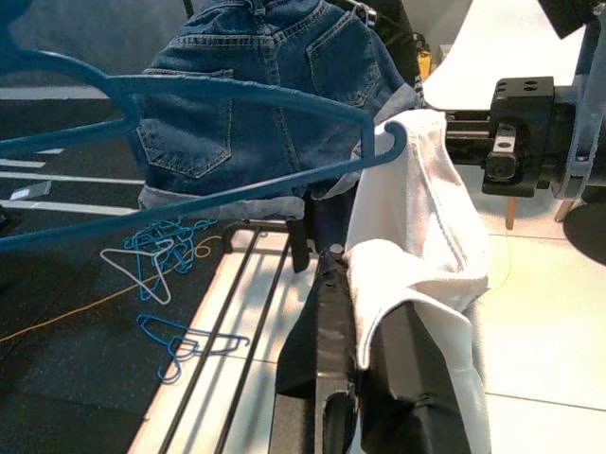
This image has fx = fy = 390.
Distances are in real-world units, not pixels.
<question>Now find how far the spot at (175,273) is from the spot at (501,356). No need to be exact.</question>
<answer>Just about 974 mm.</answer>
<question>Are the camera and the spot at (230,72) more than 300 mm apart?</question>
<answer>yes</answer>
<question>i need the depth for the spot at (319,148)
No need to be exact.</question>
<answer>Looks like 516 mm.</answer>
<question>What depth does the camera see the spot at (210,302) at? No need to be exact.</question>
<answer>1151 mm or so.</answer>
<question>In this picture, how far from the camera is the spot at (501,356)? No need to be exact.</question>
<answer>Somewhere near 994 mm.</answer>
